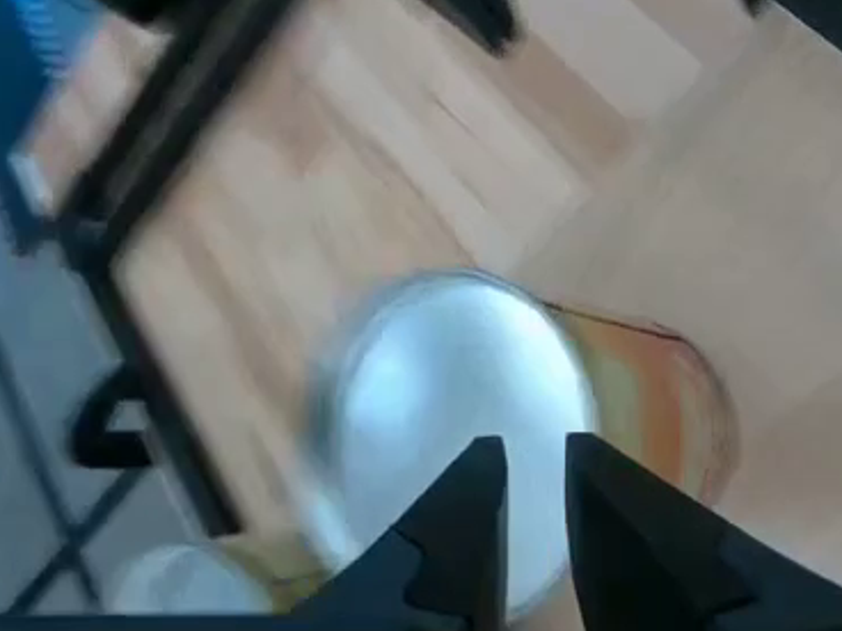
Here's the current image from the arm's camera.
What distance along the pointing axis separates the jaws from the orange can at pixel (479, 414)? (Unit: m) Number only.
0.024
The orange can at pixel (479, 414), left or right of the fingertips, and how much? (Unit: m)
left 0.007
